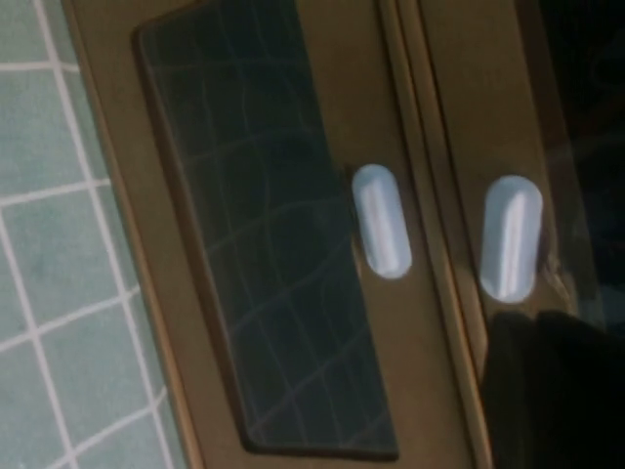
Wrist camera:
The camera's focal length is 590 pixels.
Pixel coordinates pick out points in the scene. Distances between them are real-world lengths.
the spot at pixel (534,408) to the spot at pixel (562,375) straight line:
14 mm.
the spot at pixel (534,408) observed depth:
74 mm.
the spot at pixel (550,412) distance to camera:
72 mm.
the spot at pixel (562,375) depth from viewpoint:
85 mm.
